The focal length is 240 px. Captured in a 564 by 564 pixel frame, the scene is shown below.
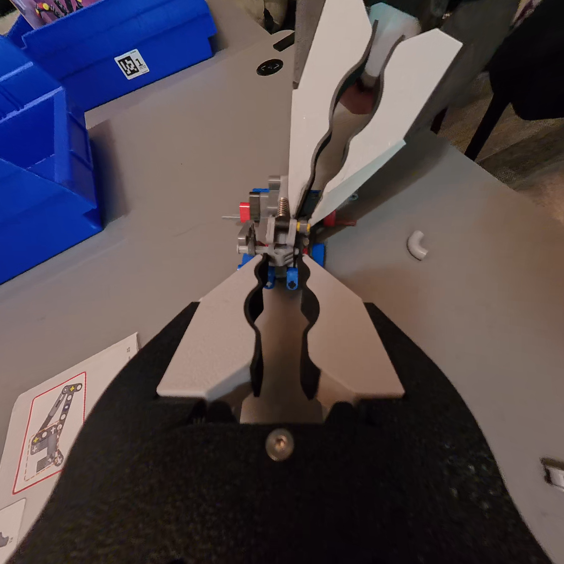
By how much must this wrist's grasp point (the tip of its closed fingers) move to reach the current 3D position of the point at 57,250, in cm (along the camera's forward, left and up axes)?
(8.3, 22.4, 1.7)

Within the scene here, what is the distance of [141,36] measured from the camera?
14.34 inches

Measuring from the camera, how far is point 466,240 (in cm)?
16.0

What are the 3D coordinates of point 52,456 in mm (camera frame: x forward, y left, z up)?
(152, 147, -112)

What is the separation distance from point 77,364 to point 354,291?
216 millimetres

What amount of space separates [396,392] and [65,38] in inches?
22.92

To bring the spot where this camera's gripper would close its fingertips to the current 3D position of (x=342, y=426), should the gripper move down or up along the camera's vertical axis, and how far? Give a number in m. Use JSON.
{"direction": "down", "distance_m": 0.049}

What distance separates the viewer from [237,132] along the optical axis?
10.29 inches

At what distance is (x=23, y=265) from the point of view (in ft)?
0.76

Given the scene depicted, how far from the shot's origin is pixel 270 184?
0.15 metres

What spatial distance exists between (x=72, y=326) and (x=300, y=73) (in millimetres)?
246

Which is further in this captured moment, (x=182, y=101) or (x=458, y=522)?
(x=182, y=101)

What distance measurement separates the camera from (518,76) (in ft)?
0.60

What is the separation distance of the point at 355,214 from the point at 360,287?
0.06 meters

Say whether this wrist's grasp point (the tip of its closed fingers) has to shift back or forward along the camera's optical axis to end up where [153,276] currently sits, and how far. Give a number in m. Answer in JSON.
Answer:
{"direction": "forward", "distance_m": 0.051}

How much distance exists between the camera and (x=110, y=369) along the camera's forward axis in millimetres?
173

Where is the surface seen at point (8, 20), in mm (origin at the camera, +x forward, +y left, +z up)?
(832, 963, 919)

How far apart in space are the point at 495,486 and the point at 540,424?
0.11 meters

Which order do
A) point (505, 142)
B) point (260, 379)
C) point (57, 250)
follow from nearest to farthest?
point (260, 379) → point (57, 250) → point (505, 142)

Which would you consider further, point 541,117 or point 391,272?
point 541,117

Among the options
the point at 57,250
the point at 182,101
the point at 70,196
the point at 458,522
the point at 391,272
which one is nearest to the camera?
the point at 458,522

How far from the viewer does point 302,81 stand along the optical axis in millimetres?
116

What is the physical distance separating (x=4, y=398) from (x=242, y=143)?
30.3 centimetres

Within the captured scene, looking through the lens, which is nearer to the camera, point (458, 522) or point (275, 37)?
point (458, 522)

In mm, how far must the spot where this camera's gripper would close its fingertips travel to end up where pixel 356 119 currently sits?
178

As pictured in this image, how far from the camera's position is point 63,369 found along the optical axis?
18.4cm

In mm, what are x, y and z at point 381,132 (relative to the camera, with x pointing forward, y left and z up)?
(117, -49, 74)
